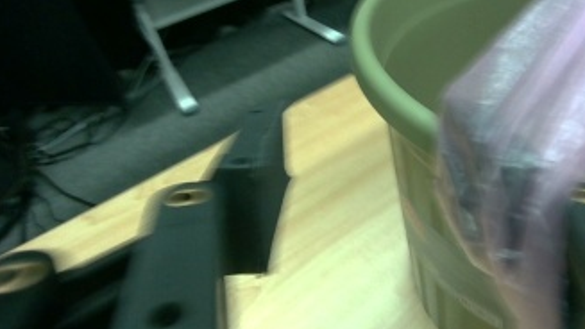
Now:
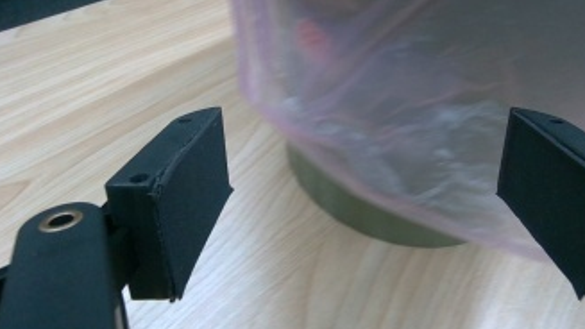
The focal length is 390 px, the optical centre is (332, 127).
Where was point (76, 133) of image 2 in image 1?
[291, 243]
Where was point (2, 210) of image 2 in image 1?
[248, 312]
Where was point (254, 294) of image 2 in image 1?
out of view
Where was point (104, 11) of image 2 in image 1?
[304, 113]
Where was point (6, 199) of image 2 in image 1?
[249, 302]
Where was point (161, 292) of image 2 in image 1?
on the gripper
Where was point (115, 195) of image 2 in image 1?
on the gripper
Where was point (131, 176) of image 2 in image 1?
on the gripper
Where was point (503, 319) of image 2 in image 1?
out of view
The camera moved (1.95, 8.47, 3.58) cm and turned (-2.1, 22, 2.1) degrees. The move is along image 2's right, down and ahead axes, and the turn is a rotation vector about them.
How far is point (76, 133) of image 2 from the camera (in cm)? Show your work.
Match in image 1: (291, 243)
Lens distortion: small
Without the rotation = (291, 243) rotated by (2.1, -22, -2.1) degrees = (131, 245)
Disparity in y = 245 - 133 = 112 px
Pixels from centre = 245 - 127 = 118 px
Depth = (focal length × move down - pixels from centre × move ahead) / disparity = (390 × 8.47 - 118 × 3.58) / 112 = (3303.3 - 422.44) / 112 = 2880.86 / 112 = 25.7 cm
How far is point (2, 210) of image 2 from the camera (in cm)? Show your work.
Match in image 1: (248, 312)
Lens distortion: small
Without the rotation = (248, 312) rotated by (2.1, -22, -2.1) degrees = (79, 331)
Disparity in y = 331 - 210 = 121 px
Pixels from centre = 331 - 127 = 204 px
Depth = (focal length × move down - pixels from centre × move ahead) / disparity = (390 × 8.47 - 204 × 3.58) / 121 = (3303.3 - 730.32) / 121 = 2572.98 / 121 = 21.3 cm
